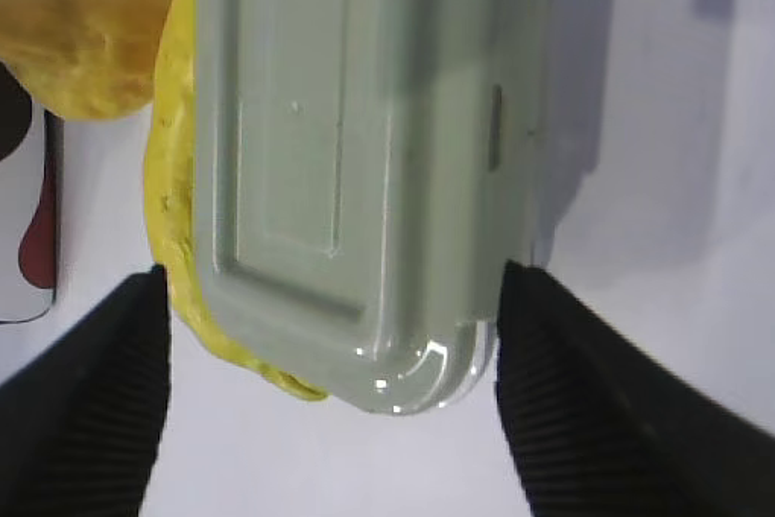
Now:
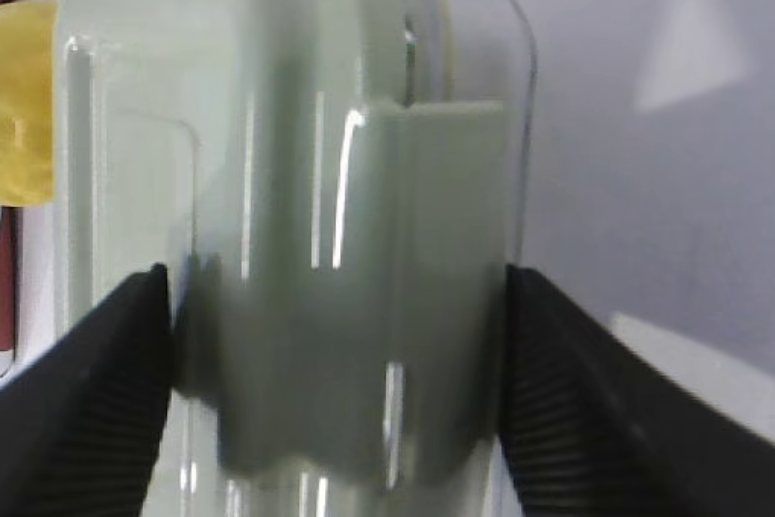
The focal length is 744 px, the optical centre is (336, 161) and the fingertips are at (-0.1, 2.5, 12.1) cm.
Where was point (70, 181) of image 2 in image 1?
[221, 38]
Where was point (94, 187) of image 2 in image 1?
[244, 41]
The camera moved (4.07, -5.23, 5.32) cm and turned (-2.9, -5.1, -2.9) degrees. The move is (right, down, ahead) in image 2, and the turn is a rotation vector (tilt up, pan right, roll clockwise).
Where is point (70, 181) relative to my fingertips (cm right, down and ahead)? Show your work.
In image 1: (221, 38)
Lens distortion: small
Without the rotation = (221, 38) rotated by (2.9, 5.1, 2.9) degrees = (295, -4)
Parallax in x = 295 - 70 = 225 px
Pixels from centre = 295 - 336 = -41 px
Depth = (focal length * move right - pixels from centre * move ahead) / parallax = (744 * 4.07 - (-41) * 5.32) / 225 = (3028.08 - (-218.12)) / 225 = 3246.2 / 225 = 14.4 cm
Right of the camera = (x - centre x) * depth / focal length = (70 - 336) * 14.4 / 744 = -5.1 cm
Down from the camera = (y - centre y) * depth / focal length = (181 - 161) * 14.4 / 744 = 0.4 cm
From the fingertips = (right, down, depth) - fingertips = (-5.1, 0.4, 14.4) - (-0.1, 2.5, 12.1) = (-5.0, -2.1, 2.3) cm
Would the fingertips close on that exact spot? no
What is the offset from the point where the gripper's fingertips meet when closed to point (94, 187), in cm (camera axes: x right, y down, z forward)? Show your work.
In image 1: (244, 41)
Lens distortion: small
Without the rotation = (244, 41) rotated by (2.9, 5.1, 2.9) degrees = (317, 0)
Parallax in x = 317 - 94 = 223 px
Pixels from centre = 317 - 336 = -19 px
Depth = (focal length * move right - pixels from centre * move ahead) / parallax = (744 * 4.07 - (-19) * 5.32) / 223 = (3028.08 - (-101.08)) / 223 = 3129.16 / 223 = 14.0 cm
Right of the camera = (x - centre x) * depth / focal length = (94 - 336) * 14.0 / 744 = -4.6 cm
Down from the camera = (y - centre y) * depth / focal length = (187 - 161) * 14.0 / 744 = 0.5 cm
From the fingertips = (right, down, depth) - fingertips = (-4.6, 0.5, 14.0) - (-0.1, 2.5, 12.1) = (-4.5, -2.0, 1.9) cm
Would the fingertips close on that exact spot? no
